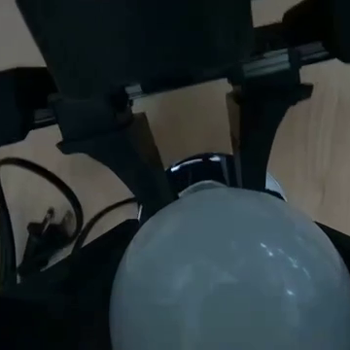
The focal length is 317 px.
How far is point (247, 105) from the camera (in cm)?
12.5
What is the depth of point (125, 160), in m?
0.13
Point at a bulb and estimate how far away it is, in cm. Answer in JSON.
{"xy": [236, 272], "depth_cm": 6.6}
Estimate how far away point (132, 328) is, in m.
0.07
